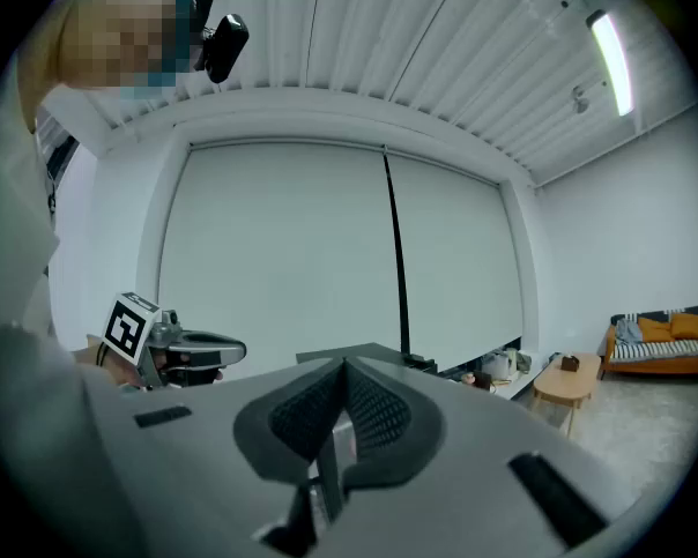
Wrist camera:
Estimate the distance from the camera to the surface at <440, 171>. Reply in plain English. The surface at <440, 171> has a depth from the camera of 60.5 in.
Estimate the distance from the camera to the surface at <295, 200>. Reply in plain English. The surface at <295, 200> has a depth from the camera of 45.0 in.
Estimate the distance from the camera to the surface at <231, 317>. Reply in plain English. The surface at <231, 317> has a depth from the camera of 37.8 in.
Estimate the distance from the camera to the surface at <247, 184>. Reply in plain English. The surface at <247, 184> has a depth from the camera of 42.1 in.
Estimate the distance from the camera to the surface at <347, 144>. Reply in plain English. The surface at <347, 144> has a depth from the camera of 50.5 in.
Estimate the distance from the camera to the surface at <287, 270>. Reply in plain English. The surface at <287, 270> has a depth from the camera of 42.5 in.
